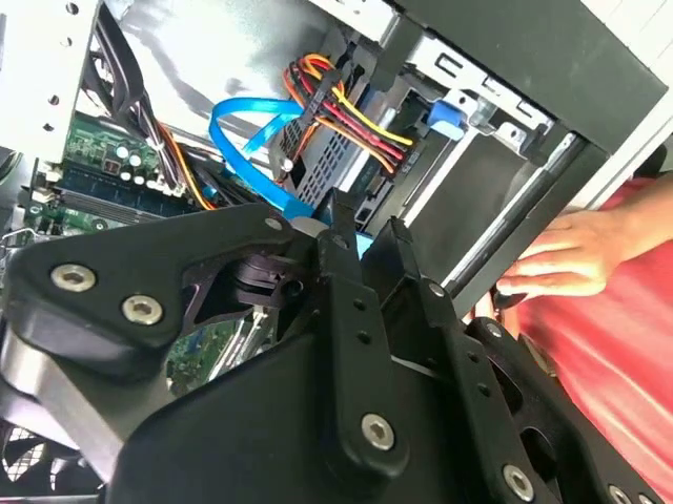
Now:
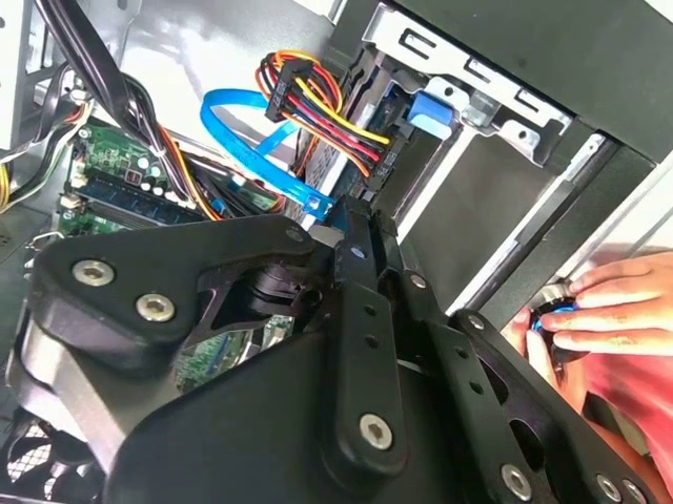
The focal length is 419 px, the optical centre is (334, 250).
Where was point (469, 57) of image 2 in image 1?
[486, 75]
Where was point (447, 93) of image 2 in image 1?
[461, 102]
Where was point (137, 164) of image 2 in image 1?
[114, 153]
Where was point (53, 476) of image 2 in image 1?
[52, 473]
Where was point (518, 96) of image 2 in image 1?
[519, 105]
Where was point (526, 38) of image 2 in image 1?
[531, 62]
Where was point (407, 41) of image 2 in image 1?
[441, 63]
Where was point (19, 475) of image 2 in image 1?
[19, 476]
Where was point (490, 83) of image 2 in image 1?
[500, 96]
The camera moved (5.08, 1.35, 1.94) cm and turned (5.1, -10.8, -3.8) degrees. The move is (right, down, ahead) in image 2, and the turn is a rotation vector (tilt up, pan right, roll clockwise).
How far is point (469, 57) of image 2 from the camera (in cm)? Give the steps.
In image 1: (486, 75)
Lens distortion: small
Corrected for the turn = (486, 75) rotated by (-5.1, 10.8, 3.8) degrees = (587, 117)
Shift in x = 587 - 469 = 118 px
Pixels from centre = 587 - 334 = 253 px
Depth = (focal length × move right - pixels from centre × move ahead) / shift = (419 × 5.08 - 253 × 1.94) / 118 = (2128.52 - 490.82) / 118 = 1637.7 / 118 = 13.9 cm
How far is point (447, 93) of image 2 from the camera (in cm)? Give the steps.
In image 1: (461, 102)
Lens distortion: small
Corrected for the turn = (461, 102) rotated by (-5.1, 10.8, 3.8) degrees = (558, 145)
Shift in x = 558 - 447 = 111 px
Pixels from centre = 558 - 334 = 224 px
Depth = (focal length × move right - pixels from centre × move ahead) / shift = (419 × 5.08 - 224 × 1.94) / 111 = (2128.52 - 434.56) / 111 = 1693.96 / 111 = 15.3 cm
